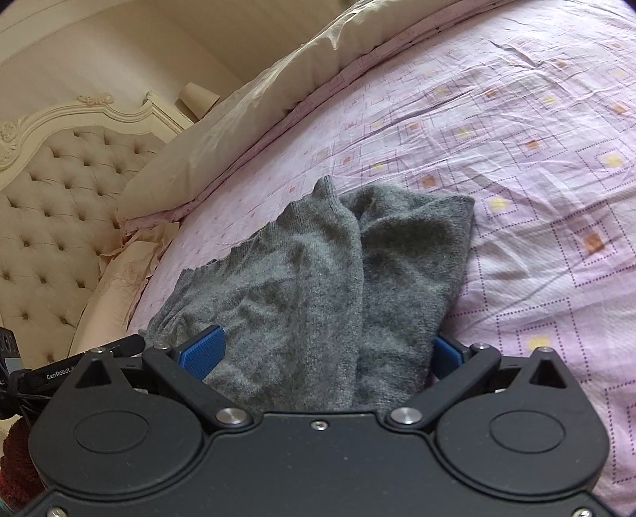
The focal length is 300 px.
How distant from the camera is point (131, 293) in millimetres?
734

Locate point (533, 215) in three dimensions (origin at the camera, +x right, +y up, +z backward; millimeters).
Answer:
(112, 24, -126)

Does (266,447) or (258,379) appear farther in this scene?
(258,379)

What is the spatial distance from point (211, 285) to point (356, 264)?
0.757 feet

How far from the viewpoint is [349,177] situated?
0.275 m

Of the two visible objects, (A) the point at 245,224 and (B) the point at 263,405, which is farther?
(A) the point at 245,224

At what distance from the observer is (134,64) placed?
4.399 ft

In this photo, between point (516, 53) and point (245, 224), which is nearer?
point (516, 53)

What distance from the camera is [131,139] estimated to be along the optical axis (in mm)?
1217

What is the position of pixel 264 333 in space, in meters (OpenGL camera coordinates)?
(-0.039, -0.050, -0.195)

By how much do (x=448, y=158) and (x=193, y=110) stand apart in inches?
76.21

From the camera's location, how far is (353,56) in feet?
1.552

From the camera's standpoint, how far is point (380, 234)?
0.170 meters

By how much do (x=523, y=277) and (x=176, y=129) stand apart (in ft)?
6.105

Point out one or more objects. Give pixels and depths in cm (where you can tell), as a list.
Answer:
- garment [318,278]: 17.3 cm
- pillow [119,286]: 71.9 cm
- tufted cream headboard [59,219]

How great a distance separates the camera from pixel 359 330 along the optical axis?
0.137 meters

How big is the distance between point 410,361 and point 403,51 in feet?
1.755

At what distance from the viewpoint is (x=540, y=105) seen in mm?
153
